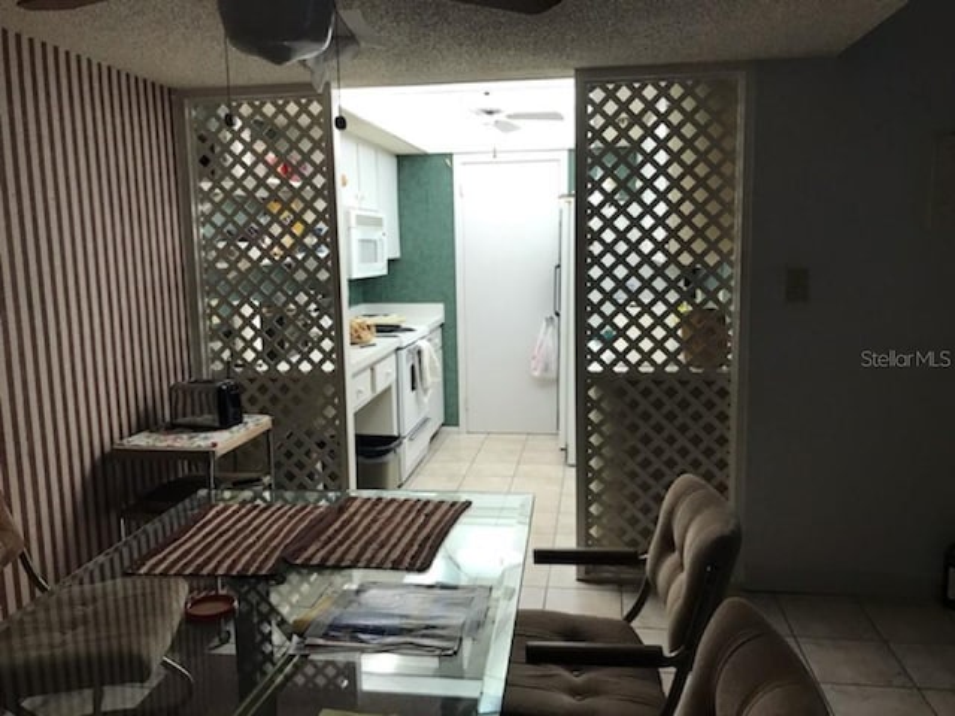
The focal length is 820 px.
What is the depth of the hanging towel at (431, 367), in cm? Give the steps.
Opposite edges: (422, 338), (427, 396)
Actual span ≈ 38.0 cm
Span in pixels = √((427 − 422)² + (396 − 338)²) = 58 px
Depth = focal length × actual span / span in pixels = 820 × 38.0 / 58 = 537.2 cm
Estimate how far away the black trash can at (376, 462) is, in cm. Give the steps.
Opposite edges: (378, 435), (378, 489)
Actual span ≈ 29.2 cm
Span in pixels = 489 − 435 = 54 px
Depth = focal length × actual span / span in pixels = 820 × 29.2 / 54 = 443.4 cm
